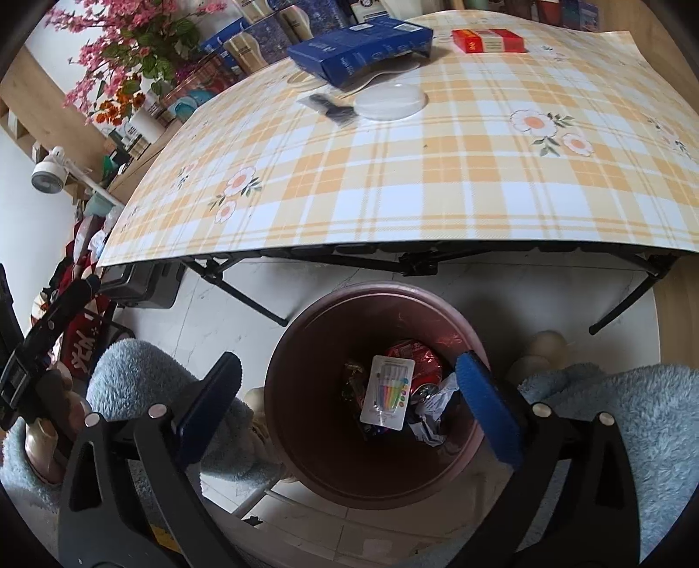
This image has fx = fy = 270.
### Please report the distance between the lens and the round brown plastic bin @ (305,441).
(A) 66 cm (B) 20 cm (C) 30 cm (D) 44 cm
(C)

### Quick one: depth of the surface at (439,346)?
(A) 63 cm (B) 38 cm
(B)

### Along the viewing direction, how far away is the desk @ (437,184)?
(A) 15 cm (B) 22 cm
(A)

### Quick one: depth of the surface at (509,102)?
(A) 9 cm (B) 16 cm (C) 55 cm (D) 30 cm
(B)

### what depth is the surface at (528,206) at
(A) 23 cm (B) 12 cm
(B)

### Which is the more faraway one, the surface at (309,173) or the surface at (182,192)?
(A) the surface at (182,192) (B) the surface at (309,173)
(A)

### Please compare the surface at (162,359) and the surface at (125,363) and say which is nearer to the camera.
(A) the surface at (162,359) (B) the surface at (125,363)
(B)

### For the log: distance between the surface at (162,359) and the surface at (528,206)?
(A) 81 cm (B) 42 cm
(B)

